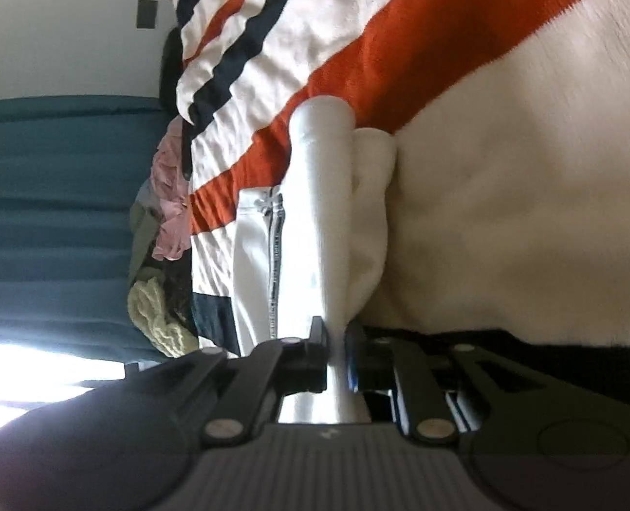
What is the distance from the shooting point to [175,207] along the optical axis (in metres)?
1.291

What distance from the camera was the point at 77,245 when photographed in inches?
59.45

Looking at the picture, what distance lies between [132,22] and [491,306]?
1.683m

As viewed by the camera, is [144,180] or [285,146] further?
[144,180]

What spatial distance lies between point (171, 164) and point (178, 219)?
8.89 inches

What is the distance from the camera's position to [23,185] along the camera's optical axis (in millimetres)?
1410

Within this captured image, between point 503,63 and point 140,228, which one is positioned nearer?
point 503,63

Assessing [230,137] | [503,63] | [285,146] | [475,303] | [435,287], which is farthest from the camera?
[230,137]

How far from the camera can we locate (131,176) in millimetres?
1685

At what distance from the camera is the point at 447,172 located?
14.6 centimetres

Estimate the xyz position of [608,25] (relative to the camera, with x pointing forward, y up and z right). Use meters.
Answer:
(0.066, 0.070, 0.090)

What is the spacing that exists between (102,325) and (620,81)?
6.032 ft

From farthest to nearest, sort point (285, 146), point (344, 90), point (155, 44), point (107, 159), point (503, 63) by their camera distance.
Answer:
point (107, 159) → point (155, 44) → point (285, 146) → point (344, 90) → point (503, 63)

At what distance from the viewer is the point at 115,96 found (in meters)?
1.671

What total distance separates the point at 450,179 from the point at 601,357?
0.311 feet

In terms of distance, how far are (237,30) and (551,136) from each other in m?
0.525

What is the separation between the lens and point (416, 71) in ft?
0.522

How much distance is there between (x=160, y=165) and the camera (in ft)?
4.324

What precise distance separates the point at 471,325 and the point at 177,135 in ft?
4.546

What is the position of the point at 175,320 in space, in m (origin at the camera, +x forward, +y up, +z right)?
(1.349, -0.258, -0.554)

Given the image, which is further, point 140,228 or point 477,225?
point 140,228

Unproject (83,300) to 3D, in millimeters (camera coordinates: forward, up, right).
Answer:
(1478, -225, -1114)

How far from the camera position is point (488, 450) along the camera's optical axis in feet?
0.157
